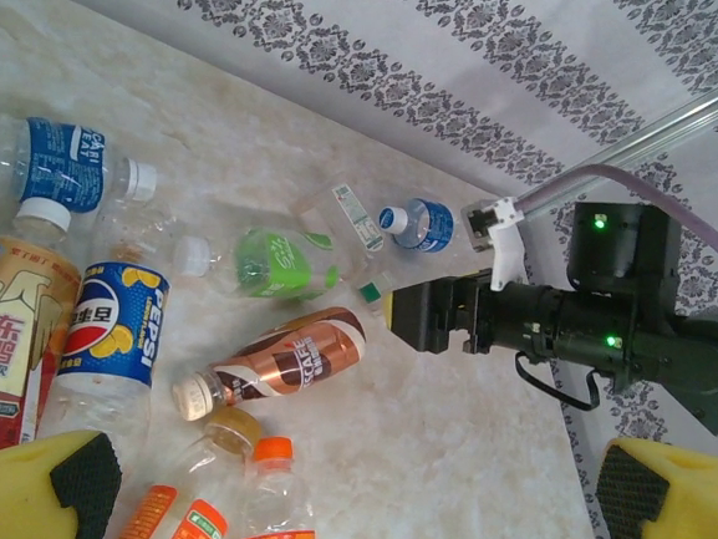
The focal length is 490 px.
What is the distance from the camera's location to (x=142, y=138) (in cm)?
44.1

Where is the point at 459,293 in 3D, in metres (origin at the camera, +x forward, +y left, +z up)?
(0.404, -0.083, -0.020)

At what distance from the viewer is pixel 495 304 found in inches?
15.86

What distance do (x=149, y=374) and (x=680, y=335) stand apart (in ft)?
1.137

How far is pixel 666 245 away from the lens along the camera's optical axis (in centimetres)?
32.7

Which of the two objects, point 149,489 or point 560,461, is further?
point 560,461

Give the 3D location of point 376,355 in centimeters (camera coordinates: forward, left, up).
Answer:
(52.9, -1.9, -9.3)

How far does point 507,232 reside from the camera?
40.2 centimetres

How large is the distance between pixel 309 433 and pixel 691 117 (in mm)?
714

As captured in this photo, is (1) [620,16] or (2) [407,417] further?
(1) [620,16]

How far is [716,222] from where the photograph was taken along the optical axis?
696 millimetres

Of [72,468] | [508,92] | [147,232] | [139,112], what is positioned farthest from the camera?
[508,92]

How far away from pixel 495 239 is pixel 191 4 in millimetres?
375

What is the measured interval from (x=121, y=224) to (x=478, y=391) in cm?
45.9

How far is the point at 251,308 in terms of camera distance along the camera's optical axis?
450 millimetres

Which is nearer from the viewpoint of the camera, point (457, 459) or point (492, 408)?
point (457, 459)

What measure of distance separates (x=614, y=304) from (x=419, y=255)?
0.316m

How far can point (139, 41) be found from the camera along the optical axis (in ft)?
1.577

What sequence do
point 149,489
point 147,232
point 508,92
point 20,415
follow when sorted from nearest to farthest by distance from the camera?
point 20,415, point 149,489, point 147,232, point 508,92

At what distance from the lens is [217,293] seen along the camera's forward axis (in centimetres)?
43.1

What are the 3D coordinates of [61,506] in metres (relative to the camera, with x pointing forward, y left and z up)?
(0.076, 0.048, -0.038)

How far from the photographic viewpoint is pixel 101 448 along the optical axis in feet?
0.289

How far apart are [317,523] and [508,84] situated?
56.6 centimetres
